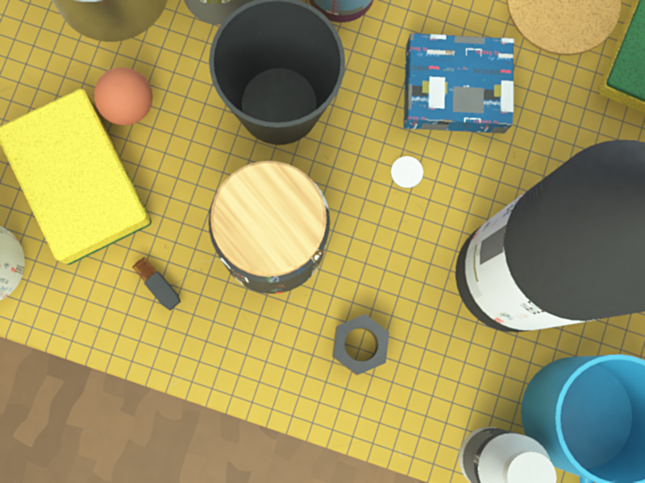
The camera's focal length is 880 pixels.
<question>Determine whether the nut at x=378, y=337 is positioned at a distance of less than 110 cm from the camera. Yes or no?</question>
<answer>yes</answer>
<question>depth from camera for the plug at x=157, y=284
(Unit: centimeters) No need to be exact.</question>
<answer>approximately 65 cm</answer>
<question>If I'm looking through this camera, how far away is the sponge at x=72, y=177, in centimeters? No need to be exact.</question>
<answer>approximately 64 cm</answer>
<question>Is the separation between the ball at x=123, y=96 and the camera under 30 cm? Yes or no?</question>
<answer>no</answer>
<question>How far away from the viewer does pixel x=268, y=124 sit, in centimeters? No need to be exact.</question>
<answer>approximately 58 cm</answer>
<question>What's the z-distance of pixel x=555, y=184 from the camera, in centimeters? No need to be exact.</question>
<answer>approximately 44 cm</answer>
<question>Less than 41 cm from the camera: is that where pixel x=569, y=16 is? Yes or no?</question>
<answer>no</answer>
<question>How far is pixel x=268, y=124 located from the plug at x=157, y=284, in centimeters? No need to be exact.</question>
<answer>approximately 16 cm</answer>
